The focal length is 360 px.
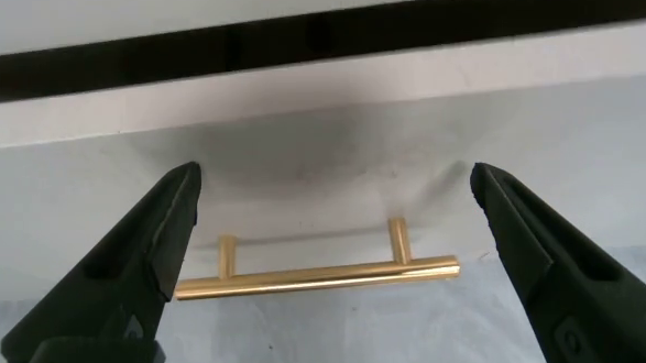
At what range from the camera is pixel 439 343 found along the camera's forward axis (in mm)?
570

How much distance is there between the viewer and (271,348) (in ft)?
1.965

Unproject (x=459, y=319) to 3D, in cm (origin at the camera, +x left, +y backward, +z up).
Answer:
(-22.0, -58.1, -22.3)

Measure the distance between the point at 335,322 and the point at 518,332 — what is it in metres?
0.289

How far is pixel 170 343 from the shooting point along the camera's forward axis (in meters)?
0.618

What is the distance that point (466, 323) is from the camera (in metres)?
0.577

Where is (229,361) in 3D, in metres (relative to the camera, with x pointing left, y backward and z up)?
(0.158, -0.595, -0.304)

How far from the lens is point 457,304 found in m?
0.589

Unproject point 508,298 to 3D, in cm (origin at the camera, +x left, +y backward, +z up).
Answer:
(-30.1, -58.4, -19.0)

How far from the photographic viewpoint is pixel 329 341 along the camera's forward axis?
0.589 metres

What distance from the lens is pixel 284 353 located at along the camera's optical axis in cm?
59.2

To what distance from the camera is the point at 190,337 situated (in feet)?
2.050

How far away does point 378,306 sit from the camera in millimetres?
599

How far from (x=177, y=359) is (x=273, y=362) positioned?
0.559ft
